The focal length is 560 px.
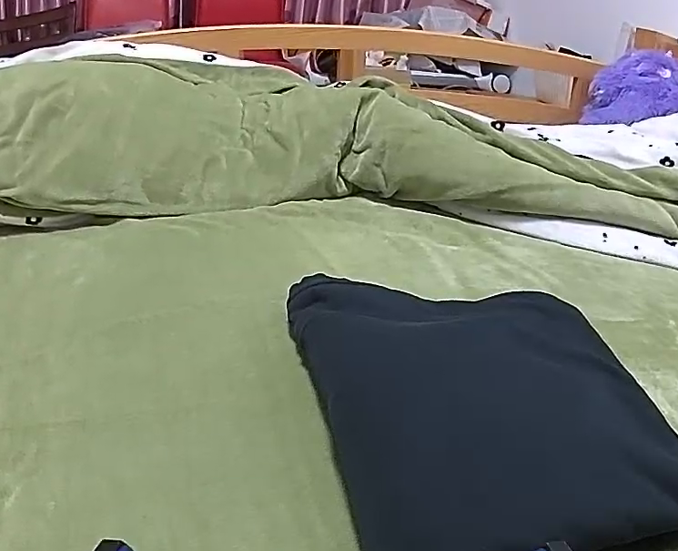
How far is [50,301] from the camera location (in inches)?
22.64

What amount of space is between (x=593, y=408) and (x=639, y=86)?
1196 mm

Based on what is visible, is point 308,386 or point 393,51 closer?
point 308,386

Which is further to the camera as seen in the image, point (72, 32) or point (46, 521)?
point (72, 32)

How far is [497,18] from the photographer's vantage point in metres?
2.20

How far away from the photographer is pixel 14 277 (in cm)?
63.0

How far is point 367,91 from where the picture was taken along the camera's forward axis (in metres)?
0.91

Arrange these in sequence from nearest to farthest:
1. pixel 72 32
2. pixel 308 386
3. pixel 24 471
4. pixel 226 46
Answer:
pixel 24 471 → pixel 308 386 → pixel 226 46 → pixel 72 32

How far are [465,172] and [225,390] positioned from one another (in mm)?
518

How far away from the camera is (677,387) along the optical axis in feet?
1.59

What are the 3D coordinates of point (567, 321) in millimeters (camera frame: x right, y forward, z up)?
(208, 482, -36)

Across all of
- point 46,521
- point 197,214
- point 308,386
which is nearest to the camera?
point 46,521

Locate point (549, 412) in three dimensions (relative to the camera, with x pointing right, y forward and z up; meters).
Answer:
(0.145, 0.357, -0.089)

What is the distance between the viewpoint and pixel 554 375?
0.40 metres

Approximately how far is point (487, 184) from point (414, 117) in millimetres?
167

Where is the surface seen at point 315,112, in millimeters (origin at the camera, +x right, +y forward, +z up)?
(-37, 884, 266)

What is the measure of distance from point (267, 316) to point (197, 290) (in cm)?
9.7

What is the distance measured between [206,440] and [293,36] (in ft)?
3.27

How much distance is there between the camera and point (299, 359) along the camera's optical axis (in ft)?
1.62

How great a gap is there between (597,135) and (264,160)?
635mm

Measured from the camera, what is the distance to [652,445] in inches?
13.16

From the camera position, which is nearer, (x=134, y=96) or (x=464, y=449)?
(x=464, y=449)

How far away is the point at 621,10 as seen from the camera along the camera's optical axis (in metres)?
1.51
